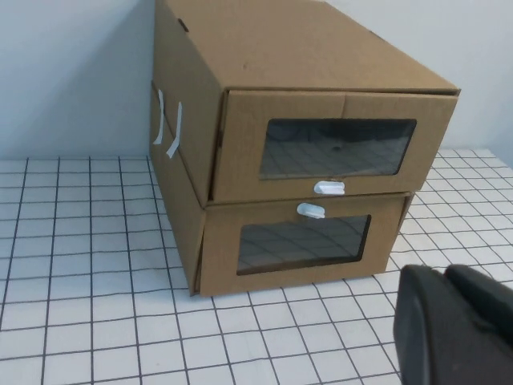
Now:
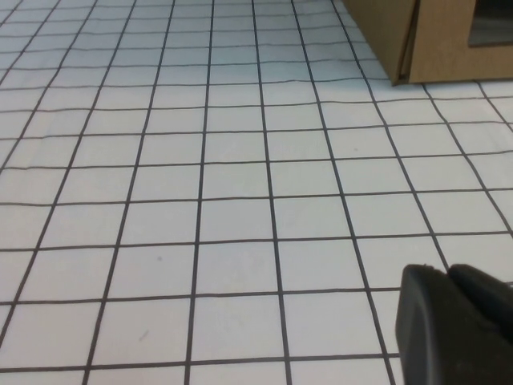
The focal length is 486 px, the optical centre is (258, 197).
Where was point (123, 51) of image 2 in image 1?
out of view
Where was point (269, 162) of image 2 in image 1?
[93, 382]
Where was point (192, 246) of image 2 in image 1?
out of view
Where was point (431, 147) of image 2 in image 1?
[209, 358]
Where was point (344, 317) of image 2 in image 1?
out of view
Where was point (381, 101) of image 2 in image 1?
[181, 312]
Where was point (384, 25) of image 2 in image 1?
[185, 250]
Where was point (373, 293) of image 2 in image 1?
out of view
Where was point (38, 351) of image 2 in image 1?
out of view
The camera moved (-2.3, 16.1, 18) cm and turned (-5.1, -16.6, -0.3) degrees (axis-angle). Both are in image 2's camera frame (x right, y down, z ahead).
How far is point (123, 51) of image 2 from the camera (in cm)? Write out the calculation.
Match in image 1: out of view, so can't triangulate
Estimated depth ≈ 47.2 cm
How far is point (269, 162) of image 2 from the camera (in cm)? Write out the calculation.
Match in image 1: (93, 382)
Lens distortion: small
With the camera's turn undone = (93, 382) rotated by (5.1, 16.6, 0.3) degrees = (241, 325)
Disparity in y = 325 - 162 = 163 px
Pixels from centre = 325 - 197 = 128 px
Depth = (focal length · move down - pixels from centre · move ahead) / disparity = (486 · 16.1 - 128 · 18) / 163 = (7824.6 - 2304) / 163 = 5520.6 / 163 = 33.9 cm
